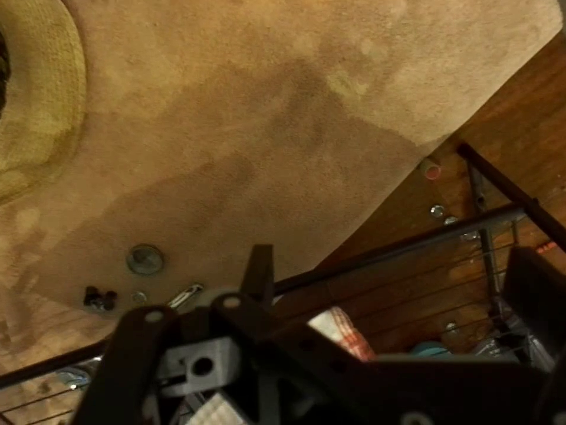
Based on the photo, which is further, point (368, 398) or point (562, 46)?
point (562, 46)

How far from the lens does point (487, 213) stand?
39.3cm

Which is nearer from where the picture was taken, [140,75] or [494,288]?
[140,75]

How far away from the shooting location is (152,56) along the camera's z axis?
446mm

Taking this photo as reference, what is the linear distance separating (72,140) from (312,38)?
272 mm

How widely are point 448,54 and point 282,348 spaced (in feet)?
1.473

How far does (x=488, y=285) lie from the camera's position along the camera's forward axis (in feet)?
2.009

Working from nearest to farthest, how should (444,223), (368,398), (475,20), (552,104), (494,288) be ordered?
1. (368,398)
2. (475,20)
3. (552,104)
4. (444,223)
5. (494,288)

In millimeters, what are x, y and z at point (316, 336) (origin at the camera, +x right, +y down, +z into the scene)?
(7, 27, 93)

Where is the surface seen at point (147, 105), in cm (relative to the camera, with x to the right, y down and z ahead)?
(-14.4, -11.4, 47.0)

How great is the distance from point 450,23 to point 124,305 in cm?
52.5

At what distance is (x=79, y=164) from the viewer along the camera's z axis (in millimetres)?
501

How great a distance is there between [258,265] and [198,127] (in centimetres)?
37.1

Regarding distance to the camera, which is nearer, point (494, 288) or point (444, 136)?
point (444, 136)

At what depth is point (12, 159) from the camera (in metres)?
0.456

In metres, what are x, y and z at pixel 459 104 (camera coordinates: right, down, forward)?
(0.200, -0.122, 0.481)

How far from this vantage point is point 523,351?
0.629 m

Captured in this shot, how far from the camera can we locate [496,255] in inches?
23.19

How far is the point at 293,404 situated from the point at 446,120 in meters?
0.455

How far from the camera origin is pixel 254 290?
0.414 ft

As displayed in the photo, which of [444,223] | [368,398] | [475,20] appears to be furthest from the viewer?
[444,223]

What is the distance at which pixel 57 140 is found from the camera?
1.485 ft

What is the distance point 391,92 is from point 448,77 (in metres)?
0.064
